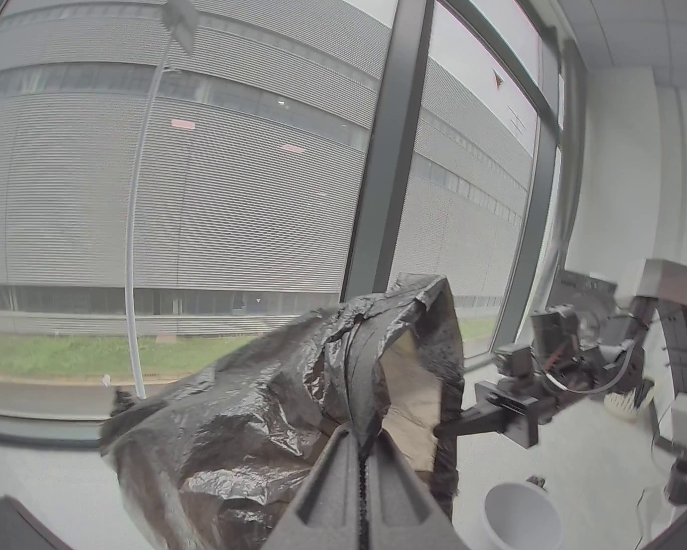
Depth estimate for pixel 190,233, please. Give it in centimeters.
68.8 cm.

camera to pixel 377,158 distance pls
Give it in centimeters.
83.6 cm.

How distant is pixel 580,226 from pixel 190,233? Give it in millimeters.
2425 mm.

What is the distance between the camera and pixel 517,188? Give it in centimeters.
146.5 cm.

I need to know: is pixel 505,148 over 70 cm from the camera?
Yes.

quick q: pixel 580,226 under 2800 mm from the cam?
Yes.

